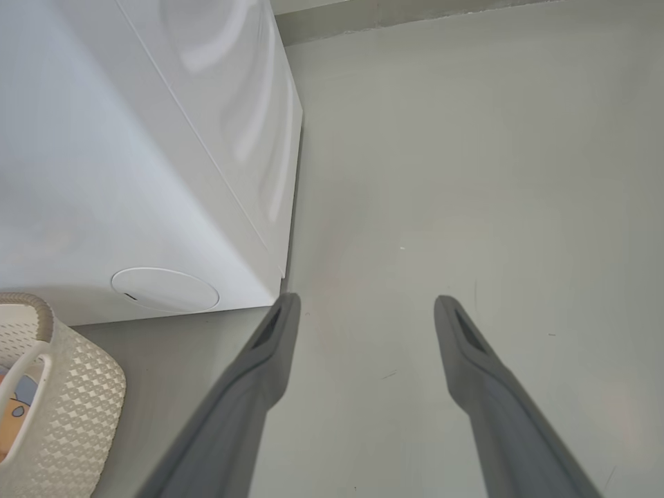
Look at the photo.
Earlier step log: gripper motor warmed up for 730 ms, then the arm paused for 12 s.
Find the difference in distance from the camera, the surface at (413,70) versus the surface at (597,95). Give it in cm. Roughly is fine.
The surface at (413,70) is farther by 15 cm.
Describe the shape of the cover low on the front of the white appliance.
round
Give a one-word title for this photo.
Laundry
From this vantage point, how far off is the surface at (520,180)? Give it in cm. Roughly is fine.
Looks like 44 cm.
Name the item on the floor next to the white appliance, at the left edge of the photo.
a woven-look cream basket
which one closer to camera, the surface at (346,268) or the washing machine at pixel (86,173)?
The washing machine at pixel (86,173), I think.
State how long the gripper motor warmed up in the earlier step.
730 ms
